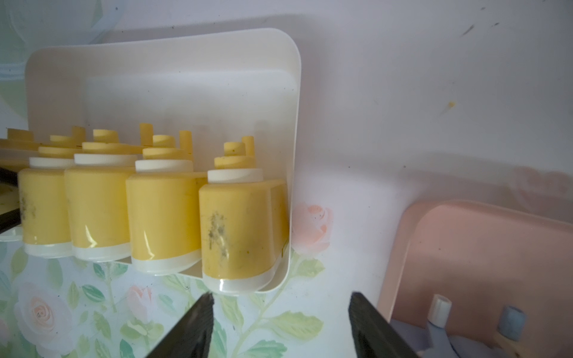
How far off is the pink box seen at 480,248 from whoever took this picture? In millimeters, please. Looks like 159 mm.
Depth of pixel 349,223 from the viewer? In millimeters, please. Pixel 349,223 sits about 182 mm away.
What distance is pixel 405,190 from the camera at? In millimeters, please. 169 mm, roughly.
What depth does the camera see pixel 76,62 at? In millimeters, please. 214 mm from the camera.
